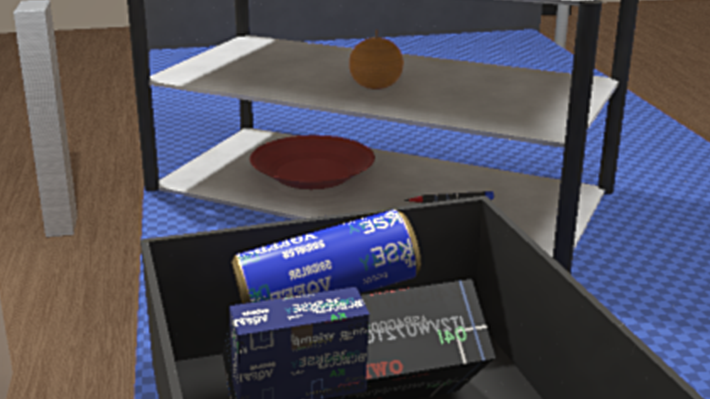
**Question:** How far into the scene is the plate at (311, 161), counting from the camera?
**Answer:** 46.1 inches from the camera.

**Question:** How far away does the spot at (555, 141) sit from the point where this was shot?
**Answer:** Around 34.5 inches.

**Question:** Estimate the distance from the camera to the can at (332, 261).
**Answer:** Its depth is about 26.1 inches.

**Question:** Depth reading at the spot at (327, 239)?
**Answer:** Roughly 26.5 inches.

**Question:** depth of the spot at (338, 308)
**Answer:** The depth is 23.1 inches.

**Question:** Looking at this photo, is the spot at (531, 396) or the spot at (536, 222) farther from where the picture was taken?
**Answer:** The spot at (536, 222) is further away.

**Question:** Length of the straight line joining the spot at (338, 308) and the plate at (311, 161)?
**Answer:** ~23.6 inches

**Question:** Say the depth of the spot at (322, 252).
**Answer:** The spot at (322, 252) sits about 26.2 inches away.

